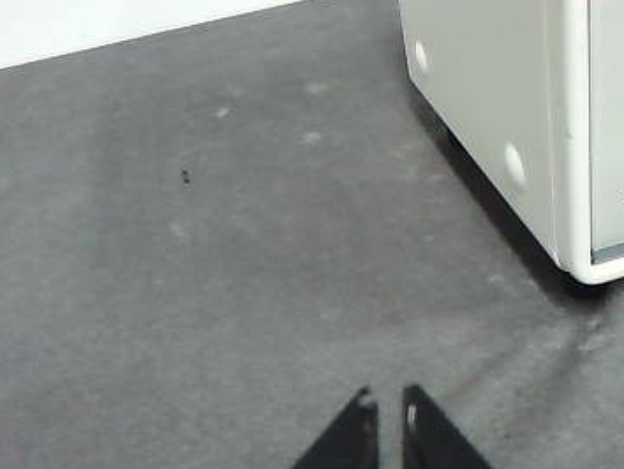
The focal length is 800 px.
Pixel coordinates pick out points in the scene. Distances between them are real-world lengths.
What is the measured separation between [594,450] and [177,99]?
41.0cm

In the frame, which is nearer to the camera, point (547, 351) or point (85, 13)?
point (547, 351)

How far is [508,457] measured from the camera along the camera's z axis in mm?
260

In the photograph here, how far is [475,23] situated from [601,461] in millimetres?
166

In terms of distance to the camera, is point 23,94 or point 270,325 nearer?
point 270,325

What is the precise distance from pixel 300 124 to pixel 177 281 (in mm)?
161

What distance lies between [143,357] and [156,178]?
161mm

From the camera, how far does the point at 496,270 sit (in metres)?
0.34

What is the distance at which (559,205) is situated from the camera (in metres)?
0.27

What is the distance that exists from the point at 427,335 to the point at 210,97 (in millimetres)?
311

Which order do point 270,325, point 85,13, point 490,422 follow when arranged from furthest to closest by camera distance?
point 85,13 > point 270,325 > point 490,422

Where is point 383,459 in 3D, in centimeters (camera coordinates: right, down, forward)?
(2.4, 7.6, 27.1)

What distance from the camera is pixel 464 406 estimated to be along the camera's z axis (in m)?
0.28

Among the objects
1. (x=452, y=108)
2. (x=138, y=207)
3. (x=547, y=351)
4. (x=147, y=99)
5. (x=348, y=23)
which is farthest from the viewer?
(x=348, y=23)

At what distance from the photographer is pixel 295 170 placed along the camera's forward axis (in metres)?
0.46

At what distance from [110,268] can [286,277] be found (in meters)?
0.10

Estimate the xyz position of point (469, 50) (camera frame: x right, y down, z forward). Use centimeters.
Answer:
(6.4, -7.5, 32.1)

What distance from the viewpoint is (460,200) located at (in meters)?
0.40

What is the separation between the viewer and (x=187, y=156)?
50.0cm

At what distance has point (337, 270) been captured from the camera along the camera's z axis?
367 millimetres

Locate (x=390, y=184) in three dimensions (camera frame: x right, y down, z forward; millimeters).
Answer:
(42, -27, 423)

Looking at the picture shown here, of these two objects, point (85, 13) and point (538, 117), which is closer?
point (538, 117)

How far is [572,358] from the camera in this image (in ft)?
0.95
